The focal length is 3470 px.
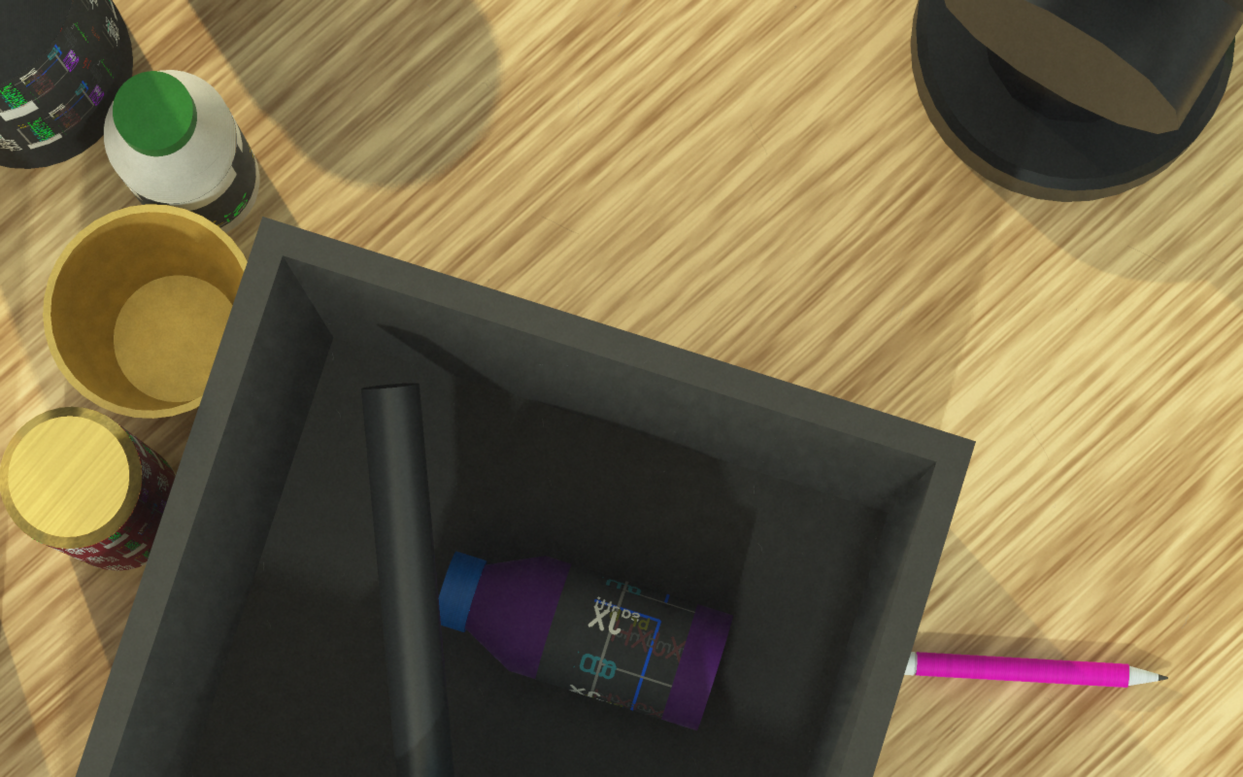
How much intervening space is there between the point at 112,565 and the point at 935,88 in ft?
1.254

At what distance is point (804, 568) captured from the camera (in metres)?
1.411

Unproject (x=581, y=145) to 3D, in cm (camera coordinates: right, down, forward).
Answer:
(-1.7, -10.1, 143.4)

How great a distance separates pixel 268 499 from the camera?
4.519 ft

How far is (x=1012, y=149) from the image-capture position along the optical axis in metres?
1.399

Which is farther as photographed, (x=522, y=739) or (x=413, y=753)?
(x=522, y=739)

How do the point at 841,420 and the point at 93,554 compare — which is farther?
the point at 93,554

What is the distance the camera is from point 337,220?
1.430 metres

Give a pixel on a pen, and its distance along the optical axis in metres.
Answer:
[1027, 669], 1.399 metres

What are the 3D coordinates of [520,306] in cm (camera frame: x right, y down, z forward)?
(-3.5, -2.9, 120.4)

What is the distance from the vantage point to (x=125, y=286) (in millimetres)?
1410

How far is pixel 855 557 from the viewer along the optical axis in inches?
55.56

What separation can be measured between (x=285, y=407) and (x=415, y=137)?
15.1 centimetres

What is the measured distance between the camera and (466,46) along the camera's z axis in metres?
1.439

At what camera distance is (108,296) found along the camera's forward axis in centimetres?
140.2

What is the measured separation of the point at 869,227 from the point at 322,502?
0.252 meters

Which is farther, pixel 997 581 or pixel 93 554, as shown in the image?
pixel 997 581

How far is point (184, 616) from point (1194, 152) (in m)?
0.472
